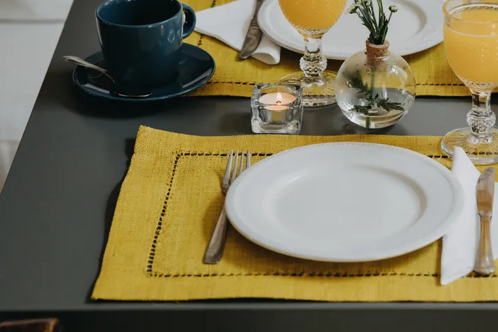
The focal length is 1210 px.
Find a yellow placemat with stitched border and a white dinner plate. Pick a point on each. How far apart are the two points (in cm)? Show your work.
Yellow placemat with stitched border: pixel (252, 271), depth ≈ 104.8 cm
White dinner plate: pixel (345, 202), depth ≈ 112.1 cm
Offset across the image ≈ 9.4 cm
Depth offset = 112.1 − 104.8 = 7.3 cm
Total distance = √(offset across the image² + depth offset²) = √(9.4² + 7.3²) = 11.9 cm
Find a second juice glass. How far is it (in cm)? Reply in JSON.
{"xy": [482, 69], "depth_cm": 120.9}
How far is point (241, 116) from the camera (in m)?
1.30
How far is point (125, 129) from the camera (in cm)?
126.9
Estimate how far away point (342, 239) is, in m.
1.07
